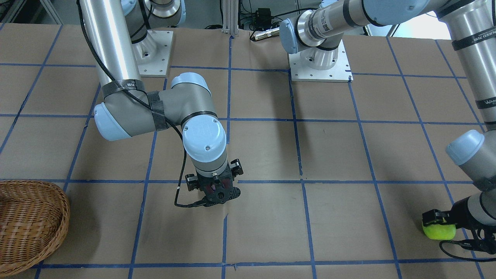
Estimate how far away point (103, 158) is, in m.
0.87
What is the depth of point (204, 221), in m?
0.79
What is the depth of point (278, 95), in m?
1.03
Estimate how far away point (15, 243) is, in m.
0.72
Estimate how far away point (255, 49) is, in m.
1.15
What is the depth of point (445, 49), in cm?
121.2
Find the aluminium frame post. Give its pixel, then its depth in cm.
(230, 21), 114.5 cm
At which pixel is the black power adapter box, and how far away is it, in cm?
(261, 18), 223.9 cm
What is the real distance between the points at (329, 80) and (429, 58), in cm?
48.3
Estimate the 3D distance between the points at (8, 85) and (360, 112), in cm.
131.3
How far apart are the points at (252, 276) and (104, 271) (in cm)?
39.0
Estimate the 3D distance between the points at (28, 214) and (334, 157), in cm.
93.5
